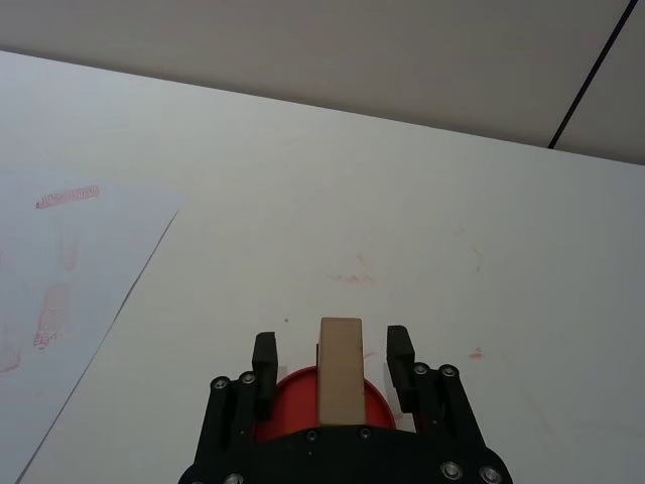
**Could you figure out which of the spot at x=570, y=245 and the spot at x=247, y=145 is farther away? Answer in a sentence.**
Of the spot at x=570, y=245 and the spot at x=247, y=145, the more distant from the viewpoint is the spot at x=247, y=145.

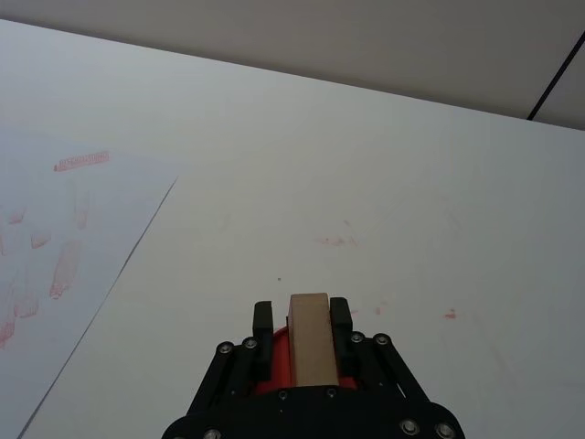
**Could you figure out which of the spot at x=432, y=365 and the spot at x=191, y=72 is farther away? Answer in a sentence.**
Of the spot at x=432, y=365 and the spot at x=191, y=72, the more distant from the viewpoint is the spot at x=191, y=72.

